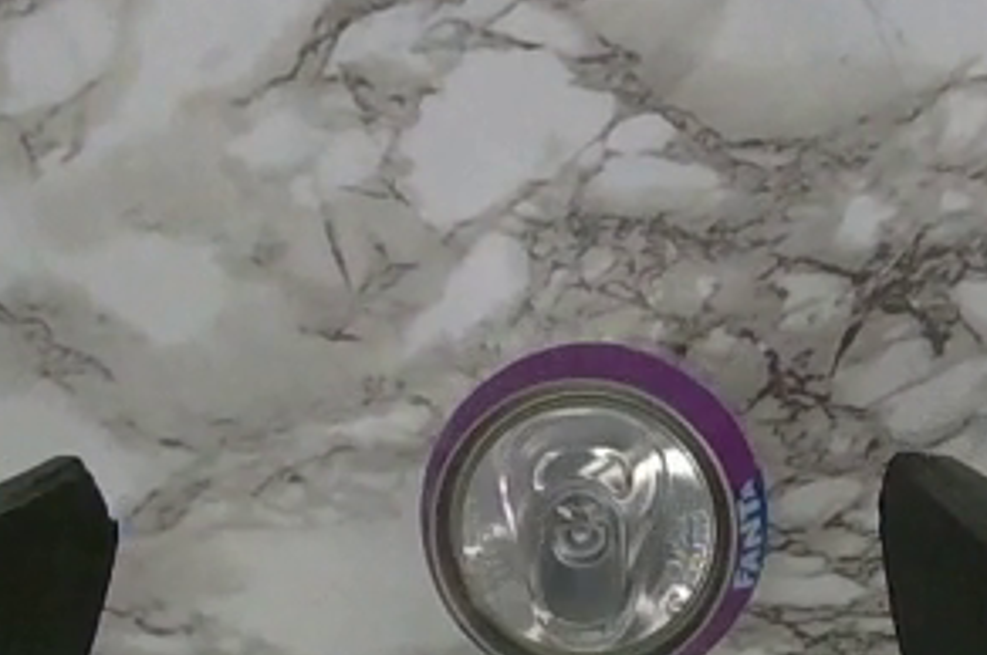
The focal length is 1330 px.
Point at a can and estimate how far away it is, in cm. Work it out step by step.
Pixel: (593, 484)
Edges: (424, 514), (765, 514)
Span in pixels = 765 - 424 = 341 px
Physical span ≈ 6.2 cm
Depth = focal length × physical span / span in pixels = 1330 × 6.2 / 341 = 24.2 cm
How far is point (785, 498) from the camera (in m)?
0.341
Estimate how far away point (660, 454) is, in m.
0.233
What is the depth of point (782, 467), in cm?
34.1
